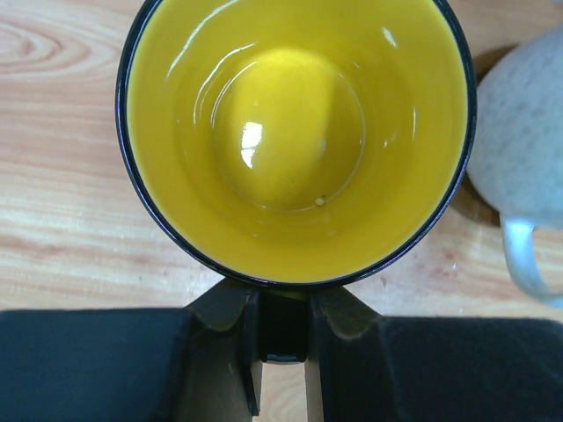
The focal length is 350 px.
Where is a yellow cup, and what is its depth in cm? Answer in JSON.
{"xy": [296, 132], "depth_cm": 14.0}
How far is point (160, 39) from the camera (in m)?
0.088
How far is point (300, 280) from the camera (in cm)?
9.3
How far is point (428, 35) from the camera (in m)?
0.087
